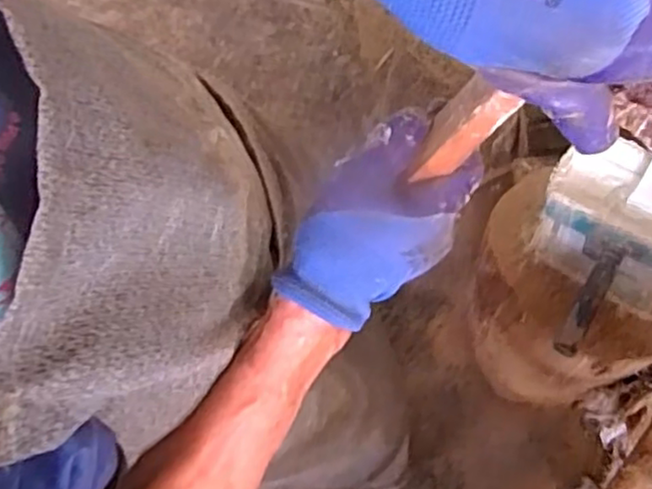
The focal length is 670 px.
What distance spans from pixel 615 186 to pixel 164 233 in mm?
544

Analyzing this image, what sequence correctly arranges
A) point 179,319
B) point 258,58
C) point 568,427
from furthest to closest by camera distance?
point 258,58 > point 568,427 > point 179,319

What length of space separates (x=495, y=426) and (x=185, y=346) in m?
1.004

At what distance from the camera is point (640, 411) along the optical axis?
1018mm

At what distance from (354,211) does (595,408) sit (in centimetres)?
87.8

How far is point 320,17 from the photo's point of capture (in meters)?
1.673

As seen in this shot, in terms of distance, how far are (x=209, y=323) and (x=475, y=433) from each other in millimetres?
972

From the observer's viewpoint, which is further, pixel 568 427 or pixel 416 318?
pixel 416 318

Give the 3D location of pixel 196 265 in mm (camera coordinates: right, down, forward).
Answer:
(-64, 10, 372)

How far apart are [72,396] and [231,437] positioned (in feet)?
0.383

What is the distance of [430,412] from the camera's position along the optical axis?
1253 millimetres

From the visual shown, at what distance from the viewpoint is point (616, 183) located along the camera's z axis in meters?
0.709

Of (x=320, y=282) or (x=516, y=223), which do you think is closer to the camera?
(x=320, y=282)

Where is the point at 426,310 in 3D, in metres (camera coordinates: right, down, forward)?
(0.201, 0.131, 1.320)

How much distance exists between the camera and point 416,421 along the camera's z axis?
49.50 inches

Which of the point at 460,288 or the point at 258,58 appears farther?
the point at 258,58

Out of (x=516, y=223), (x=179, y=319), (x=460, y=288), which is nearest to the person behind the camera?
(x=179, y=319)

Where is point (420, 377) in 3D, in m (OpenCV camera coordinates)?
(0.183, 0.254, 1.281)

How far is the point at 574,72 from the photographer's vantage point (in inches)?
8.03

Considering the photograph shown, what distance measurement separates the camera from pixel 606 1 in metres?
0.190

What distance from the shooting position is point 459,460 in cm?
121.6

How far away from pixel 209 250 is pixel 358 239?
80 millimetres

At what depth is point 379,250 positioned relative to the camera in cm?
37.5
